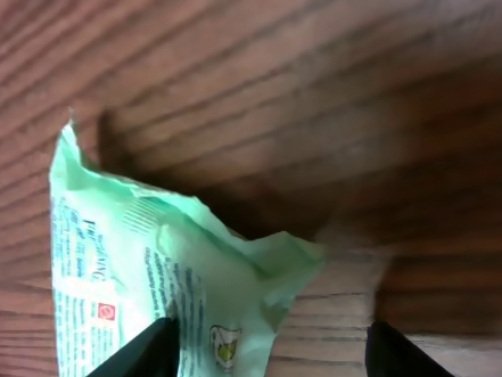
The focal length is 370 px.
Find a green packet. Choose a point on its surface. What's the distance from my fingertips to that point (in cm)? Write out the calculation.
Where the fingertips would meet: pixel (274, 338), depth: about 9.5 cm
Green packet: pixel (150, 262), depth: about 9.6 cm
Ahead = object depth - fingertip depth = 9.6 - 9.5 = 0.1 cm
Right of the fingertips: about -3.2 cm
Down from the fingertips: about -1.9 cm
Total distance = sqrt(ahead^2 + right^2 + down^2) = sqrt(0.1^2 + (-3.2)^2 + (-1.9)^2) = 3.7 cm
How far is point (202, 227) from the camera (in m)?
0.095
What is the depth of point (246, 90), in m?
0.094
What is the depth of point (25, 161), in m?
0.129
